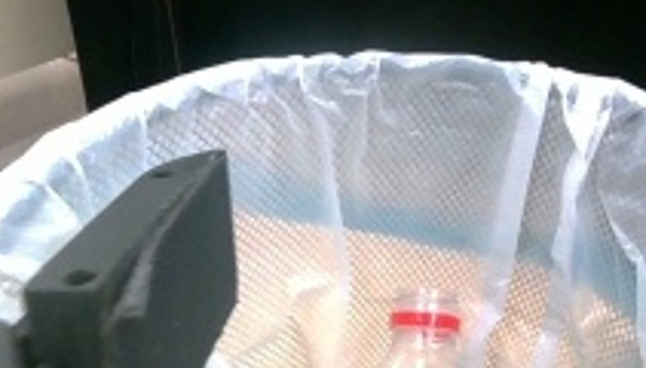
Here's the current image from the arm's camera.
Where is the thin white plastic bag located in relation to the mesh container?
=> Lining its inside
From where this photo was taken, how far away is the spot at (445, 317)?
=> 11.6 inches
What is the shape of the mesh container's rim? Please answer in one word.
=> Round
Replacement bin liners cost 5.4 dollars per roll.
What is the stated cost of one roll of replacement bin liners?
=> 5.4 dollars per roll
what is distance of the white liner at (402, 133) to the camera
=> 10.7 inches
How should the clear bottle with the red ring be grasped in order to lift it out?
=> Grip it gently but firmly around the neck and lift it straight up.
